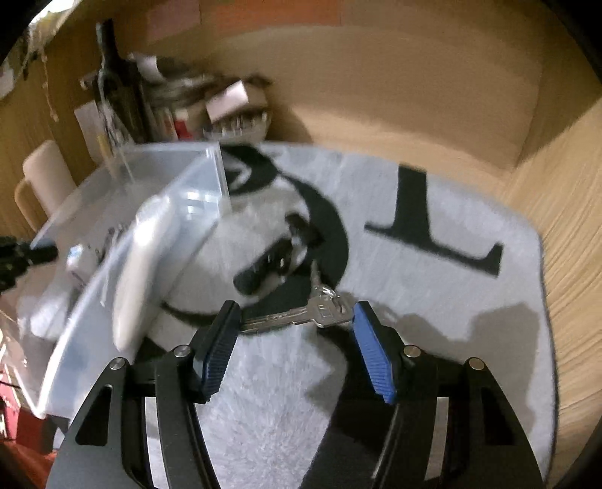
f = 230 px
Prompt: Estimate how far from the lens the surface at (165, 114) is. (in cm) Use a full sentence.
Response: The surface at (165, 114) appears at a camera distance of 27.7 cm.

Prompt: what is distance of the surface at (285, 238) to the camera
(in cm) Use a full sentence.
Response: In this image, the depth of the surface at (285, 238) is roughly 19.9 cm.

Prompt: which one closer to camera, the surface at (331, 116) or the surface at (142, 237)? Use a full sentence.
Response: Of the surface at (331, 116) and the surface at (142, 237), the one in front from the camera's view is the surface at (142, 237).

Prompt: I need to know if the surface at (275, 89) is closer than 50 cm to the camera.
Response: yes

Prompt: Which lies at a shorter distance from the camera: the surface at (253, 209) or the surface at (421, 312)? Use a full sentence.
Response: Weighing the surface at (253, 209) against the surface at (421, 312) for camera distance, the nearer is the surface at (421, 312).

